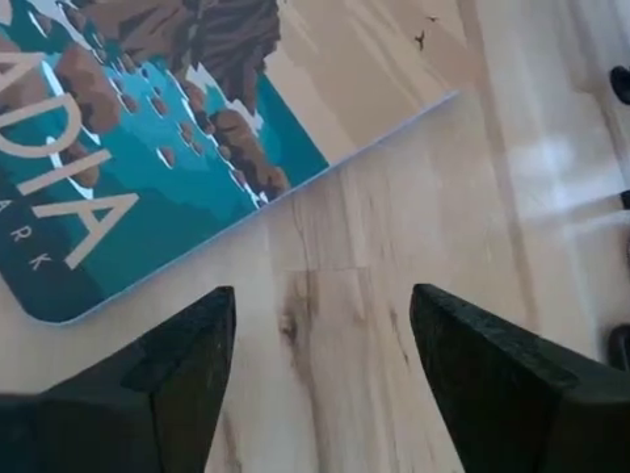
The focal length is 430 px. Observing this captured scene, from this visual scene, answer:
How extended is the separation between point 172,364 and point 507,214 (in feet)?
0.637

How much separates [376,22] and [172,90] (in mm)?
112

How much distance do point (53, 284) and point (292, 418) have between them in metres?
0.087

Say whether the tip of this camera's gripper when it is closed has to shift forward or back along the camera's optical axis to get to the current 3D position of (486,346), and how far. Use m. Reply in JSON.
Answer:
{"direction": "back", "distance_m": 0.034}

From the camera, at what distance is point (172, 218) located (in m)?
0.140

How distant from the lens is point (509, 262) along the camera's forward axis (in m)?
0.208

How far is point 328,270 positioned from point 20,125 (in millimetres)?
115

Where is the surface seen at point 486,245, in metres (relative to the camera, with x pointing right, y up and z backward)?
(0.080, -0.004, -0.204)

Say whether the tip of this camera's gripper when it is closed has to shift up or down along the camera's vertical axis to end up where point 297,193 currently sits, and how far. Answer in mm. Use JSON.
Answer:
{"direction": "up", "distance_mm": 35}

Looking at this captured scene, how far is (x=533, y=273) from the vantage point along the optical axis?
8.41 inches

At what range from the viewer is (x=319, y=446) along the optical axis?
5.61 inches

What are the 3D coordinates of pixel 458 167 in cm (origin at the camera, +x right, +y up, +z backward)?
(6.9, 3.3, -21.0)

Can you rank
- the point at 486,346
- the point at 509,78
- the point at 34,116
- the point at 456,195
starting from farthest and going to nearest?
the point at 509,78 → the point at 456,195 → the point at 34,116 → the point at 486,346

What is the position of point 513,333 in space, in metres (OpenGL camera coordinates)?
(0.037, -0.018, -0.081)

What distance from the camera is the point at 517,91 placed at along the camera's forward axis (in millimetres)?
250

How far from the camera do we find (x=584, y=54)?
0.979 feet

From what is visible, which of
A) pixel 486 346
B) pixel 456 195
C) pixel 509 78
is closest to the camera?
pixel 486 346

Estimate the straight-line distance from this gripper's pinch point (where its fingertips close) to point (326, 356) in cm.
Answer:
5.3

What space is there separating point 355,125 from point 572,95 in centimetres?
17.6

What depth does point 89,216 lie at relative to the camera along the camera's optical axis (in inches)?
5.05

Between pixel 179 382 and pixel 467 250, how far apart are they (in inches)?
6.34

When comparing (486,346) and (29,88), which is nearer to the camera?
(486,346)

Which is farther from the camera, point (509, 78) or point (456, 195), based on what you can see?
point (509, 78)

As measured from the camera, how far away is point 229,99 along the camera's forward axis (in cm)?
16.1

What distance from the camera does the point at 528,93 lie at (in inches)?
10.00

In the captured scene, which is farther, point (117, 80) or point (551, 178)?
point (551, 178)

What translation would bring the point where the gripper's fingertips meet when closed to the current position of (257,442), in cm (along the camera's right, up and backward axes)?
(-2.2, -4.8, -2.7)
